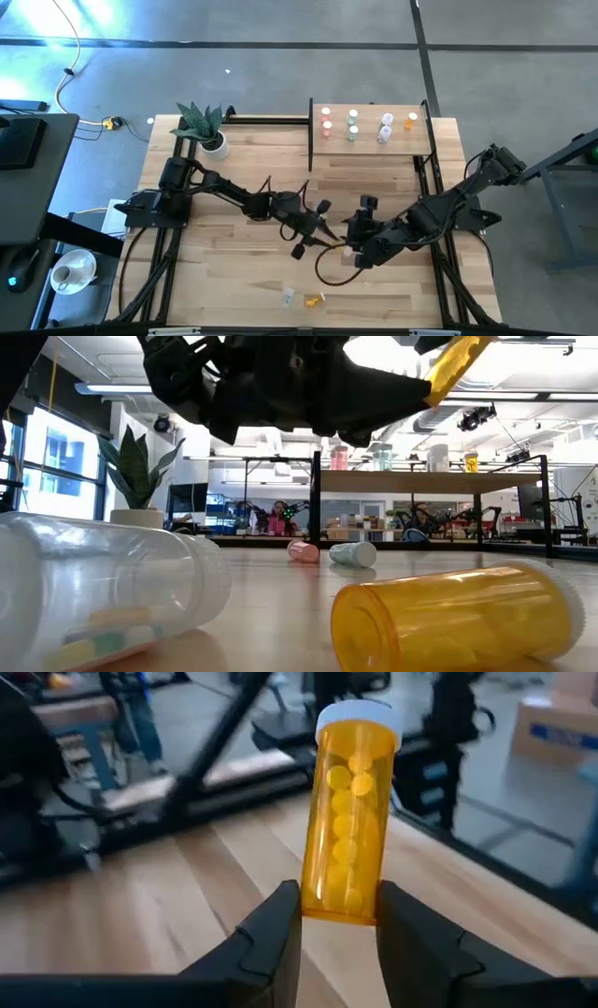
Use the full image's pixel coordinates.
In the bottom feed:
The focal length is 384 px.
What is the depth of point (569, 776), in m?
2.474
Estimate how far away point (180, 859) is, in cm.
39.0
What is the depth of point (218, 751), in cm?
42.3
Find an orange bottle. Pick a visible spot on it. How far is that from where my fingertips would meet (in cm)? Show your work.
Where the fingertips would meet: at (344, 901), depth: about 11.0 cm
Orange bottle: at (343, 812), depth: about 10.1 cm
Ahead = object depth - fingertip depth = 10.1 - 11.0 = -0.9 cm
Right of the fingertips: about -0.1 cm
Down from the fingertips: about -2.5 cm
Total distance = sqrt(ahead^2 + right^2 + down^2) = sqrt((-0.9)^2 + (-0.1)^2 + (-2.5)^2) = 2.7 cm
